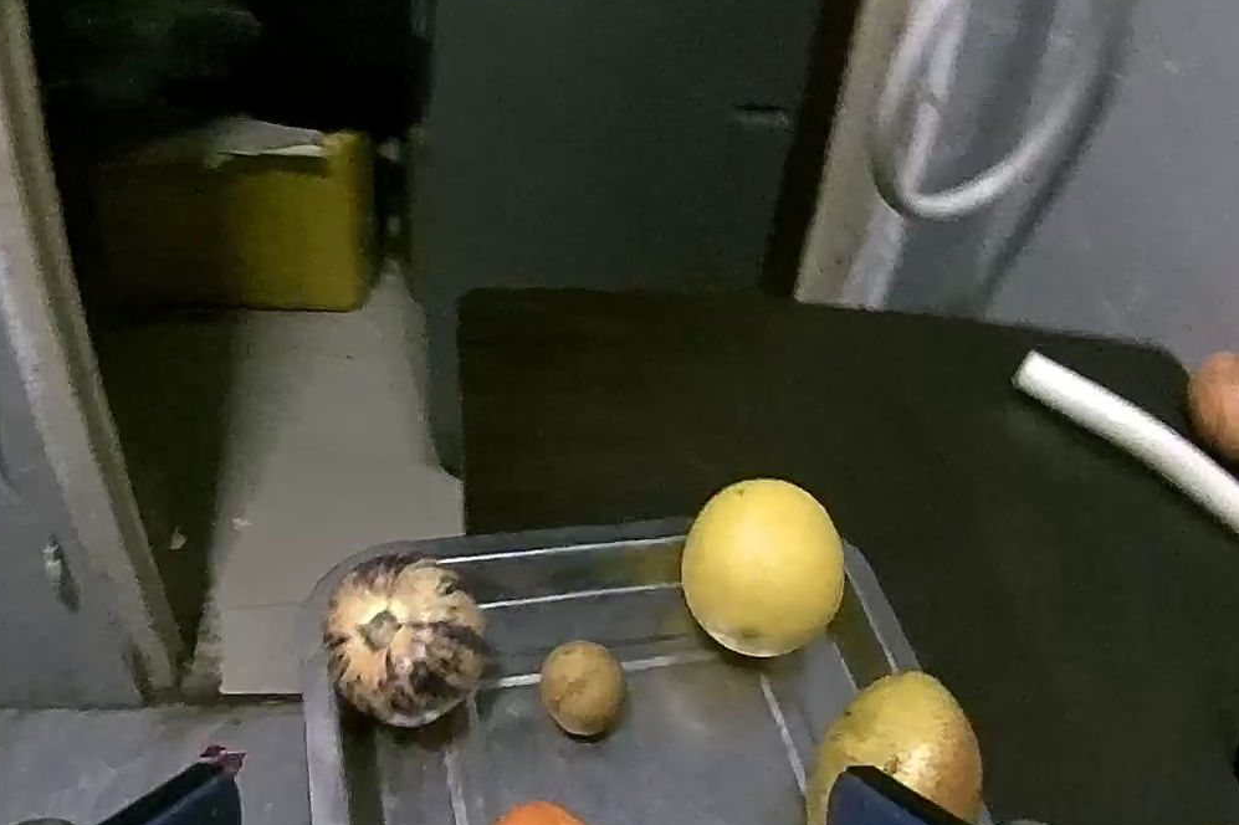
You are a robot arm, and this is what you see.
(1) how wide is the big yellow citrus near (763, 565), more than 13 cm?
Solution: No
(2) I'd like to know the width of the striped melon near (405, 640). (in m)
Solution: Roughly 0.050 m.
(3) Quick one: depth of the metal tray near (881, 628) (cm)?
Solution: It's 32.1 cm away.
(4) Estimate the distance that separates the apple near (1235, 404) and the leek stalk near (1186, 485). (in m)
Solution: Roughly 0.075 m in a straight line.
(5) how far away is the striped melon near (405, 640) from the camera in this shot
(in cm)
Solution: Approximately 26.8 cm.
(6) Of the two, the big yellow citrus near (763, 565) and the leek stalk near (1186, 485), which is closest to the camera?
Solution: The closer one is the big yellow citrus.
